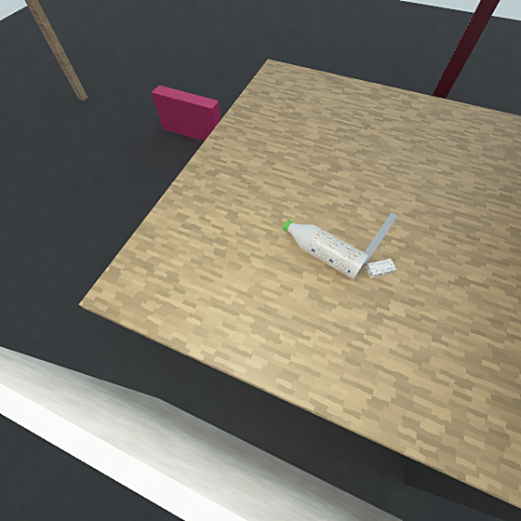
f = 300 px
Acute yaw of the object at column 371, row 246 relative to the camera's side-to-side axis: 53°
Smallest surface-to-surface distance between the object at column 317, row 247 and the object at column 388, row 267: 0.008m
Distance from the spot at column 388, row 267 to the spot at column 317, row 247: 0.186m
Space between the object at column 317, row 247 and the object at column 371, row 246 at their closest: 0.013m
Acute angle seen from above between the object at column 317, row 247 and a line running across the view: 36°
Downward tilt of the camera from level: 60°
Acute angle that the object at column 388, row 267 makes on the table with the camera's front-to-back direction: 76°
